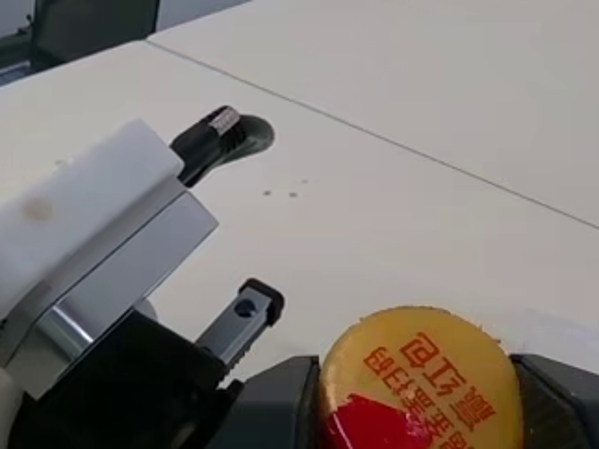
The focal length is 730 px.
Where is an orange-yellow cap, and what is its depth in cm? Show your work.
Location: (420, 403)
Opposite edges: (325, 430), (522, 430)
Size in pixels = 522 - 325 = 197 px
Physical size ≈ 2.4 cm
Distance from the camera = focal length · physical size / size in pixels = 730 · 2.4 / 197 = 8.9 cm
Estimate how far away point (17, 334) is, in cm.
12.8
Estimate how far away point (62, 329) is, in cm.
12.5
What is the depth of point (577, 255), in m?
0.353
